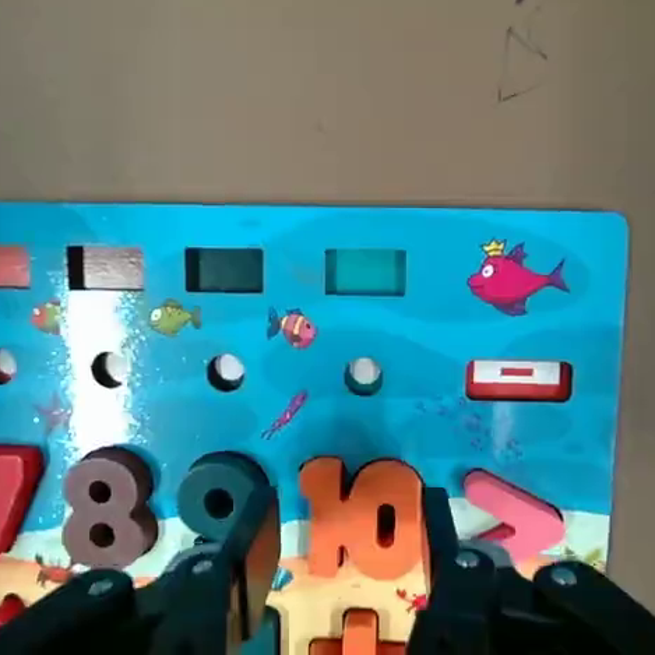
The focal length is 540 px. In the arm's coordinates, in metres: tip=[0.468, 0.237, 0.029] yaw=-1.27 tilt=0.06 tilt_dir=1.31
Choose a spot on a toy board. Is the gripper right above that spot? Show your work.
Toy board: at (193, 355)
Going straight down, the gripper lands at: (358, 490)
Offset right in the image ~ -0.054 m
Offset up in the image ~ 0.043 m
Image right, in the arm's axes = (cos(yaw), sin(yaw)) = (cos(-1.27), sin(-1.27)) = (0.296, -0.955)
Image up, in the arm's axes = (-sin(yaw), cos(yaw)) = (0.955, 0.296)
Move = offset right * image right + offset up * image up = -0.054 * (0.296, -0.955) + 0.043 * (0.955, 0.296) = (0.025, 0.064) m
Goal = tip + move = (0.468, 0.237) + (0.025, 0.064) = (0.493, 0.301) m
Length of the move = sqrt(0.025**2 + 0.064**2) = 0.069 m
Lined up (within 0.02 m)? 0.069 >= 0.02, so no
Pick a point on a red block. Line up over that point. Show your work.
Red block: at (7, 469)
Going straight down, the gripper lands at: (358, 490)
Offset right in the image ~ -0.116 m
Offset up in the image ~ 0.005 m
Image right, in the arm's axes = (cos(yaw), sin(yaw)) = (cos(-1.27), sin(-1.27)) = (0.296, -0.955)
Image up, in the arm's axes = (-sin(yaw), cos(yaw)) = (0.955, 0.296)
Move = offset right * image right + offset up * image up = -0.116 * (0.296, -0.955) + 0.005 * (0.955, 0.296) = (-0.030, 0.112) m
Goal = tip + move = (0.468, 0.237) + (-0.030, 0.112) = (0.438, 0.349) m
Length of the move = sqrt((-0.030)**2 + 0.112**2) = 0.116 m
Already lined up (within 0.02 m)? 0.116 >= 0.02, so no
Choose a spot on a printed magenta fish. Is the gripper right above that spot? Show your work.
Printed magenta fish: at (503, 284)
Going straight down, the gripper lands at: (358, 490)
Offset right in the image ~ 0.046 m
Offset up in the image ~ 0.064 m
Image right, in the arm's axes = (cos(yaw), sin(yaw)) = (cos(-1.27), sin(-1.27)) = (0.296, -0.955)
Image up, in the arm's axes = (-sin(yaw), cos(yaw)) = (0.955, 0.296)
Move = offset right * image right + offset up * image up = 0.046 * (0.296, -0.955) + 0.064 * (0.955, 0.296) = (0.075, -0.025) m
Goal = tip + move = (0.468, 0.237) + (0.075, -0.025) = (0.543, 0.212) m
Length of the move = sqrt(0.075**2 + (-0.025)**2) = 0.079 m
Lined up (within 0.02 m)? 0.079 >= 0.02, so no
